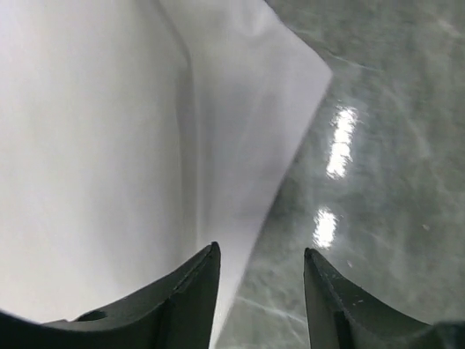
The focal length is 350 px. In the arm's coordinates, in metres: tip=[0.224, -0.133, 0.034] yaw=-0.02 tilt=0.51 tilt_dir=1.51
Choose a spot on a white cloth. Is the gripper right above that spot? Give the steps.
White cloth: pixel (151, 119)
Going straight down, the gripper lands at: (262, 227)
Gap right in the image ≈ -0.049 m
Gap up in the image ≈ 0.054 m
Image right, in the arm's axes = (cos(yaw), sin(yaw)) = (cos(-0.02), sin(-0.02)) = (1.000, -0.020)
Image up, in the arm's axes = (-sin(yaw), cos(yaw)) = (0.020, 1.000)
Move = gap right × image right + gap up × image up = -0.049 × (1.000, -0.020) + 0.054 × (0.020, 1.000) = (-0.048, 0.055) m
Goal = tip + move = (0.224, -0.133) + (-0.048, 0.055) = (0.176, -0.078) m
Distance to move = √((-0.048)² + 0.055²) = 0.073 m
Lined up (within 0.02 m)? 0.073 ≥ 0.02, so no
